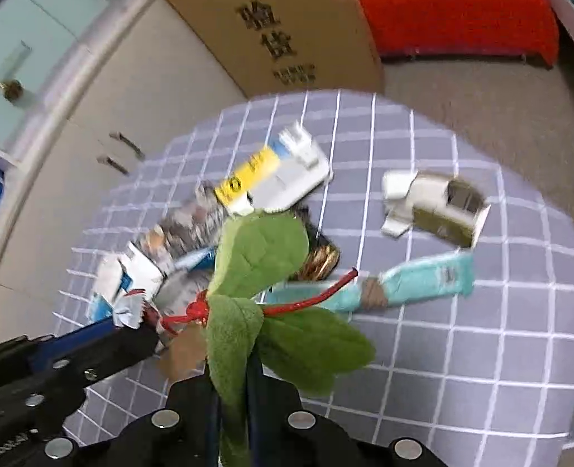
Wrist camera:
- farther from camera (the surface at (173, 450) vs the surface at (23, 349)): The surface at (23, 349)
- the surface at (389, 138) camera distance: 0.300 metres
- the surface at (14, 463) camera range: 0.061 metres
